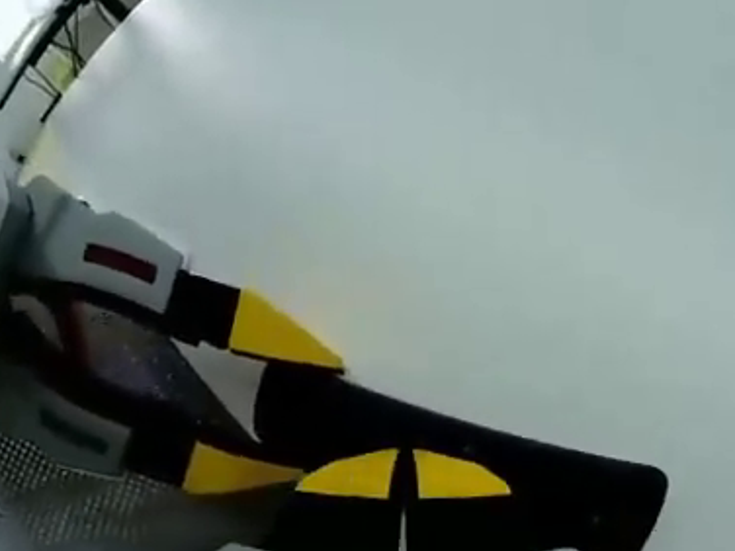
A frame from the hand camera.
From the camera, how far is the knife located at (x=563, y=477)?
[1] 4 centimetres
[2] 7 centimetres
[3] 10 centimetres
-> [3]
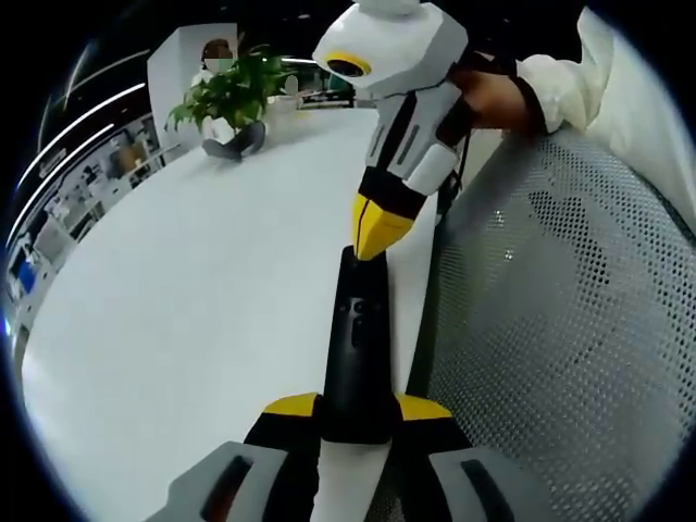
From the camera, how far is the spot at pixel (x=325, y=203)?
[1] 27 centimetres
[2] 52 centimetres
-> [1]
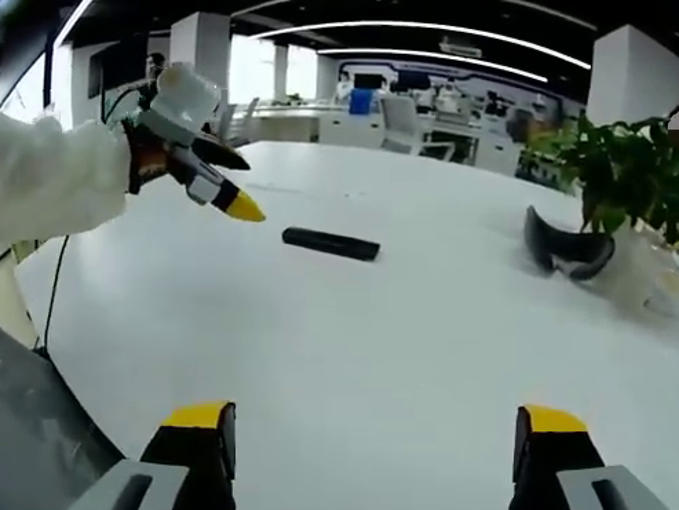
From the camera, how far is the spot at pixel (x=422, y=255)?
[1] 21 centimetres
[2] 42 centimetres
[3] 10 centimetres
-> [2]
